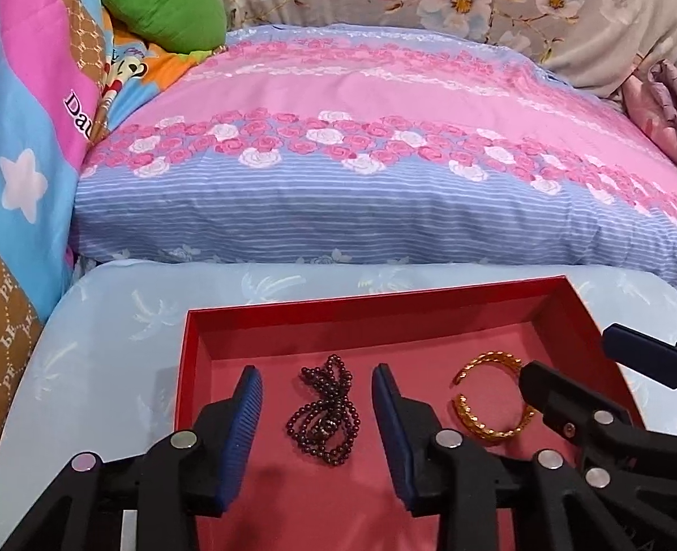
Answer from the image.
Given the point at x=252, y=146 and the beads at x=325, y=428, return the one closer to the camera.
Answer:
beads at x=325, y=428
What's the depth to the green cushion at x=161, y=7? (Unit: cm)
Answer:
44.2
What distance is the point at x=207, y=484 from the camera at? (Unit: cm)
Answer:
6.4
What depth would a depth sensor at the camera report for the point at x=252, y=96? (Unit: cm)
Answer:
40.2
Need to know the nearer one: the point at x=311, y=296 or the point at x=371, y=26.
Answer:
point at x=311, y=296
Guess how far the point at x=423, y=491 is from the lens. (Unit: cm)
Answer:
6.5
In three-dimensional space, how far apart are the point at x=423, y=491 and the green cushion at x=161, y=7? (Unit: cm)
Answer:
75.0
